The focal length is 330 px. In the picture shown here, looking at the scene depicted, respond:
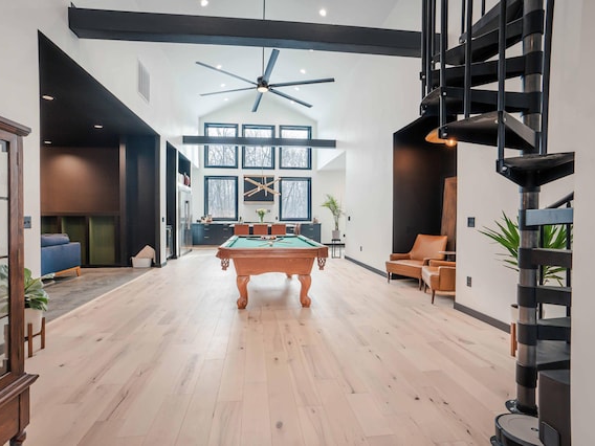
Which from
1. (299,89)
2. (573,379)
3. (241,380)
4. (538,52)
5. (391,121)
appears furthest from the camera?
(299,89)

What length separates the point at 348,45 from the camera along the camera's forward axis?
4239mm

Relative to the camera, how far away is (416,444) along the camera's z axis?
5.32 ft

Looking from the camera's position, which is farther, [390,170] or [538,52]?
[390,170]

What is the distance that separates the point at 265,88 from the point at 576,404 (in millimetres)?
6432

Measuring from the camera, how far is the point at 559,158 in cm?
151

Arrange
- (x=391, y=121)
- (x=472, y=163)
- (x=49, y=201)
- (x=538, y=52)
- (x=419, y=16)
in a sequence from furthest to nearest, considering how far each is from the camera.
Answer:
(x=49, y=201) → (x=391, y=121) → (x=419, y=16) → (x=472, y=163) → (x=538, y=52)

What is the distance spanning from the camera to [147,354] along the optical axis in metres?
2.63

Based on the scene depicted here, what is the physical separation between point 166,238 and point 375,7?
6234 mm

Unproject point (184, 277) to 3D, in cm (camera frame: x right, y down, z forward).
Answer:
(-202, 99, 594)

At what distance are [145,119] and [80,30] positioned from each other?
255cm

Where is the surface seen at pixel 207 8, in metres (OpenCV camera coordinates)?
(-1.59, -3.79, 5.87)

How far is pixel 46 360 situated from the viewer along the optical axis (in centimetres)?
251

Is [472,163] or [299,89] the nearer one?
[472,163]

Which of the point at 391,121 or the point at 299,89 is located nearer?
the point at 391,121

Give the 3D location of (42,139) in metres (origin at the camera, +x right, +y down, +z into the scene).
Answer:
(-5.29, -1.73, 6.78)

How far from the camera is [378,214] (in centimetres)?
658

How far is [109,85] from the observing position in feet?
14.9

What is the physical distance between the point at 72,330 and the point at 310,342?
7.59 ft

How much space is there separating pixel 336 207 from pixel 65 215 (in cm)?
803

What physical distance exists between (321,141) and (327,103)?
1606 mm

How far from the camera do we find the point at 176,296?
15.0ft

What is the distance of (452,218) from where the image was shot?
539cm
